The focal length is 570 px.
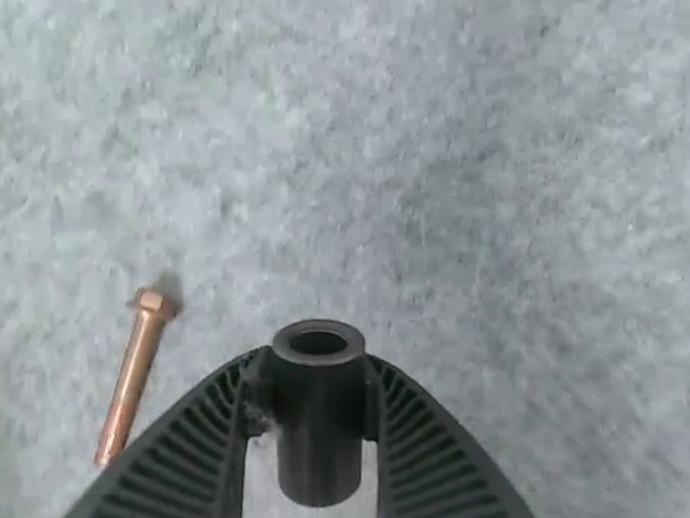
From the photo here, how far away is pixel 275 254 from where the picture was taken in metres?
0.232

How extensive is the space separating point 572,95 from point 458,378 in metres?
0.113

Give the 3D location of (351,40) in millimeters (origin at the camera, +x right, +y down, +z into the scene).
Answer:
(3, -92, 241)

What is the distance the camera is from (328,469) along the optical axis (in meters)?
0.122

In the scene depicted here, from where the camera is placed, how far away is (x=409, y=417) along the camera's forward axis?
0.107 metres

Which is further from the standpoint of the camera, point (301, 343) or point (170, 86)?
point (170, 86)

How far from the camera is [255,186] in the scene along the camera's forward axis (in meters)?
0.240

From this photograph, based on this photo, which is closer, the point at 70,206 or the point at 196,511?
the point at 196,511

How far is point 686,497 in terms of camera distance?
181 millimetres

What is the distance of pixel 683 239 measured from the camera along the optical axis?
0.644ft

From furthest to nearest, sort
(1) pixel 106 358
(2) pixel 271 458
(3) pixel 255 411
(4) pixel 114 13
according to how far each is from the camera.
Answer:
(4) pixel 114 13 > (1) pixel 106 358 > (2) pixel 271 458 > (3) pixel 255 411

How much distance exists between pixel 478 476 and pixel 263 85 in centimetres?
20.1

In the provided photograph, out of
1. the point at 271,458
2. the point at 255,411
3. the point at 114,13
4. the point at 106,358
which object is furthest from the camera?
the point at 114,13

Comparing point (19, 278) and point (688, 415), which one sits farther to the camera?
point (19, 278)

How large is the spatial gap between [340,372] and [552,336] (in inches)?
4.54

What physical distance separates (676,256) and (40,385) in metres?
0.257

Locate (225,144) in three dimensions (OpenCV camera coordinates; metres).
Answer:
(-0.052, -0.050, 0.247)

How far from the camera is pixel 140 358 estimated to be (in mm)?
232

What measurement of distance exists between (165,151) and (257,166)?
0.150 ft

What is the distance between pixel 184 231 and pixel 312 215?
0.058 meters

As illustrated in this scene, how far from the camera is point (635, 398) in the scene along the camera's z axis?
0.625 feet

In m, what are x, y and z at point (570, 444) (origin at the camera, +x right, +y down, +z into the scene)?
(0.076, 0.063, 0.193)

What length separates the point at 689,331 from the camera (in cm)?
19.0
